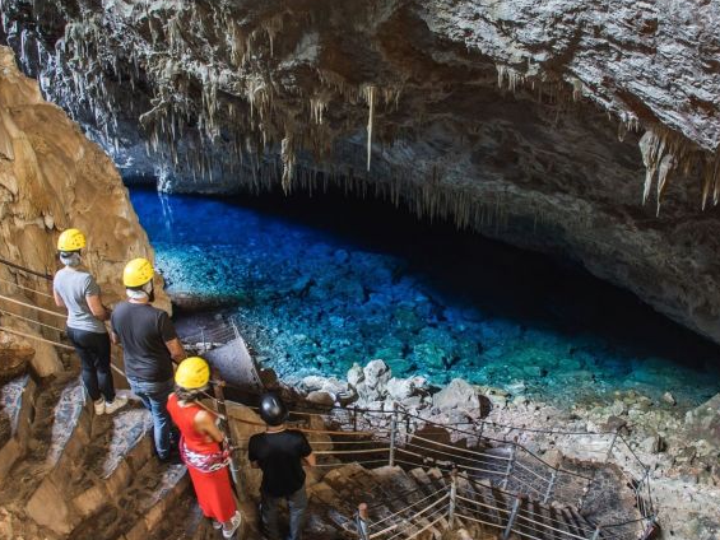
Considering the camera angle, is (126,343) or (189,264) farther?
(189,264)

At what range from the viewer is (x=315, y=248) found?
15946mm

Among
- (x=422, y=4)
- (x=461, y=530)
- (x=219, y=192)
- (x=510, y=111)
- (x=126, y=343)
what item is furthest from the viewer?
(x=219, y=192)

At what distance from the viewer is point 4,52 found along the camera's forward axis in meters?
6.49

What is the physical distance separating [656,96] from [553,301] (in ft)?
26.2

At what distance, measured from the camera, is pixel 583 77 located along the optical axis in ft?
21.7

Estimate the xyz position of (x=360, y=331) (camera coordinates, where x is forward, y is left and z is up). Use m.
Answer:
(11.99, -0.02, -1.21)

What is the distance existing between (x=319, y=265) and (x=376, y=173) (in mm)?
3157

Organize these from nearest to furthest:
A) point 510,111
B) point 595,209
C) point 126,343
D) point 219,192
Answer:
point 126,343, point 510,111, point 595,209, point 219,192

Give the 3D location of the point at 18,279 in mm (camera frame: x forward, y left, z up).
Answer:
(5600, 2969, -79)

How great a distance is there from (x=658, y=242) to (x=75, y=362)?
10346mm

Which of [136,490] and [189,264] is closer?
[136,490]

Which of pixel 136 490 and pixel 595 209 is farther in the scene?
pixel 595 209

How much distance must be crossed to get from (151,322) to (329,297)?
370 inches

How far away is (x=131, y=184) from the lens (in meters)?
21.2

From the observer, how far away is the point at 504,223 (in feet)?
52.0

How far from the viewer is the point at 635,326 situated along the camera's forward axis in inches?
489

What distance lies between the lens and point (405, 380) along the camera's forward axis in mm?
9994

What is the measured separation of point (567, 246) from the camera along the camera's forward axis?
47.8ft

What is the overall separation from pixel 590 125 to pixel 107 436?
7.81 metres

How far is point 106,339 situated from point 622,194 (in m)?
9.45

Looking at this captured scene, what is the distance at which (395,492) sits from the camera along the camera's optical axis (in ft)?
18.9

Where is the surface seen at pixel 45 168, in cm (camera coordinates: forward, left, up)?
(660, 325, 106)
